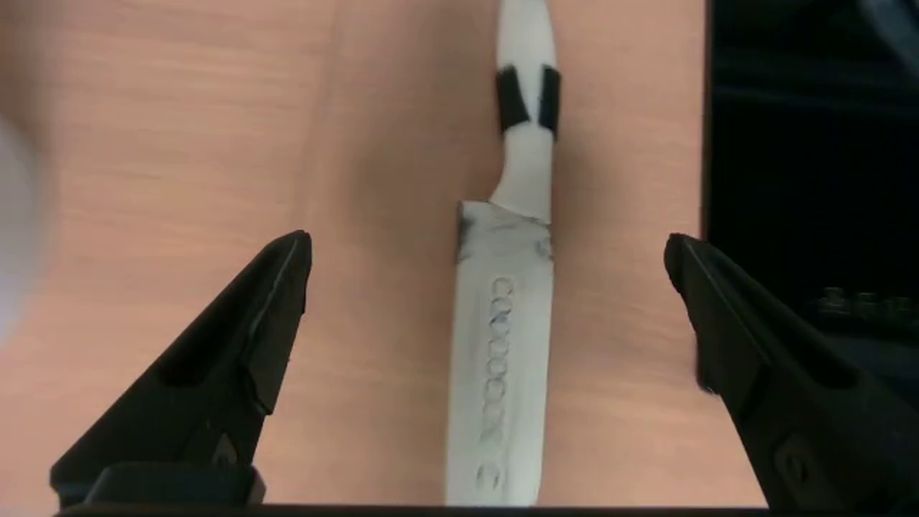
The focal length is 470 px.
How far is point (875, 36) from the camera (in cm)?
26.4
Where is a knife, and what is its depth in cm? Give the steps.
Pixel: (511, 338)
Opposite edges: (458, 250), (552, 255)
Apparent size = √((552 - 458)² + (255 - 250)²) = 94 px
True size ≈ 4.6 cm
Depth = focal length × true size / apparent size = 470 × 4.6 / 94 = 23.0 cm
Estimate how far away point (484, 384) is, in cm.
21.4
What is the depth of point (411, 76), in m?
0.27
